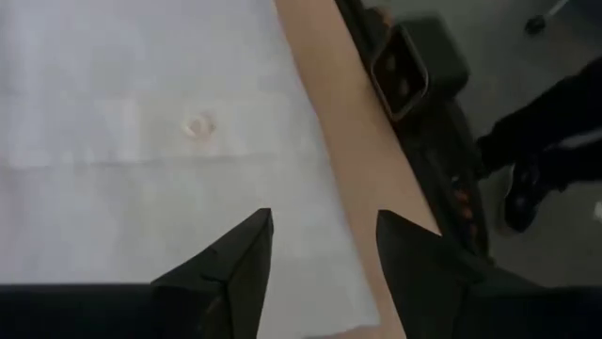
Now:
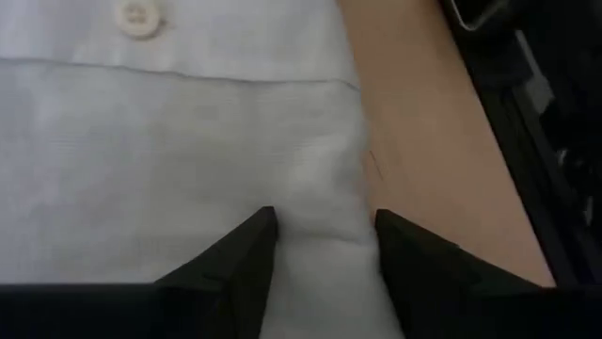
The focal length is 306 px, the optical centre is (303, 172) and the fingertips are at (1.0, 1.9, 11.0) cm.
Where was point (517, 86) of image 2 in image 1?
[426, 151]
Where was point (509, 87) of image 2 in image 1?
[424, 150]
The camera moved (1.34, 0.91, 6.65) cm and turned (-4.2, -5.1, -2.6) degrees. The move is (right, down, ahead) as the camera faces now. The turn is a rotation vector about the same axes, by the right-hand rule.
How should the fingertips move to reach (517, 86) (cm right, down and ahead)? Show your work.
In image 1: (426, 151)
Lens distortion: small
Corrected for the turn = (426, 151) rotated by (4.2, 5.1, 2.6) degrees = (461, 133)
Parallax in x = 461 − 517 = -56 px
Pixels from centre = 461 − 303 = 158 px
Depth = (focal length × move right − pixels from centre × move ahead) / parallax = (306 × 1.34 − 158 × 6.65) / (-56) = (410.04 − 1050.7) / (-56) = -640.66 / (-56) = 11.4 cm
Right of the camera ≈ 8.1 cm
Down from the camera ≈ -3.3 cm
Offset = (right, down, depth) − fingertips = (8.1, -3.3, 11.4) − (1.0, 1.9, 11.0) = (7.1, -5.2, 0.4) cm
Would closing now pinch that exact spot? no
